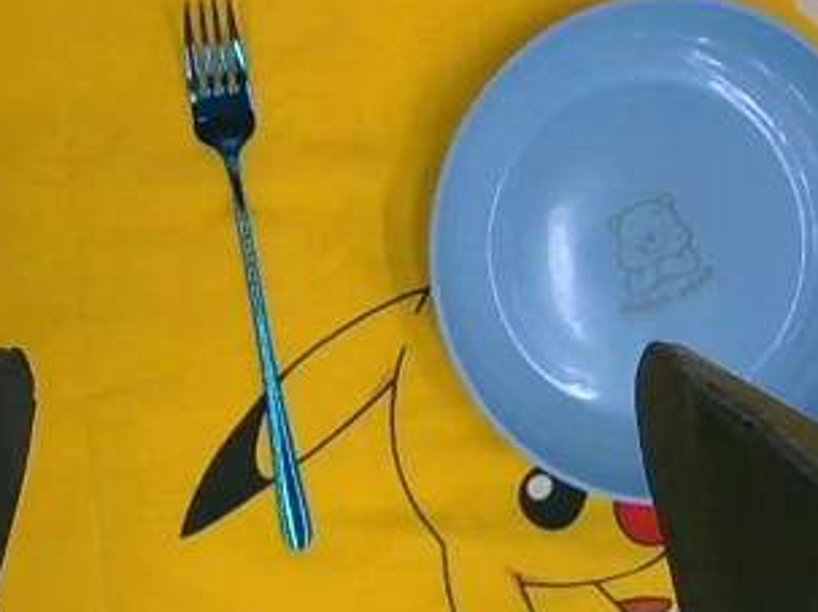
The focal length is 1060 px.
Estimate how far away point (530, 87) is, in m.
0.408
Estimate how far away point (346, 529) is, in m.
0.417
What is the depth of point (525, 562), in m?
0.427
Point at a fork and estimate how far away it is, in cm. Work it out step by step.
Location: (217, 76)
Edge pixels: (205, 1), (289, 544)
Span in pixels = √((289 − 205)² + (544 − 1)²) = 549 px
Physical span ≈ 21.4 cm
Distance from the camera = focal length × physical span / span in pixels = 1060 × 21.4 / 549 = 41.3 cm
